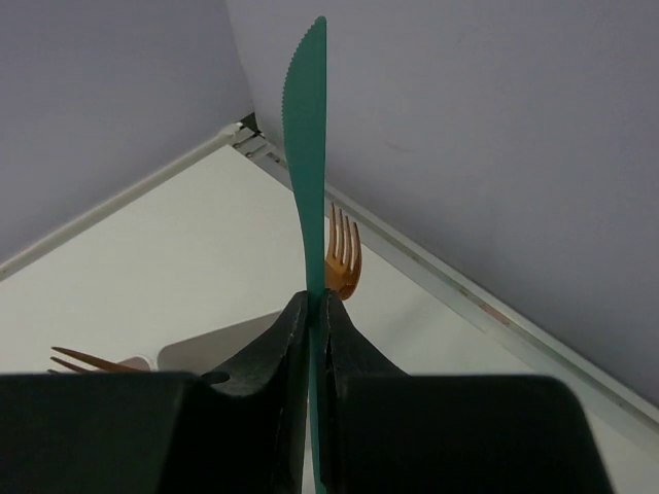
**Depth to the surface at (643, 433), please.**
approx. 29.9 cm

**which is nearer, the surface at (1, 345) or the surface at (205, 81)**
the surface at (1, 345)

**what depth is the surface at (245, 119) at**
approx. 59.3 cm

**ok so the surface at (458, 312) and the surface at (455, 102), which one is further away from the camera in this shot**
the surface at (458, 312)

**From this vantage point, how far off is the surface at (90, 149)?**
approx. 46.5 cm

**How far do you reckon the surface at (1, 345) is from the surface at (643, 433)?**
approx. 55.7 cm

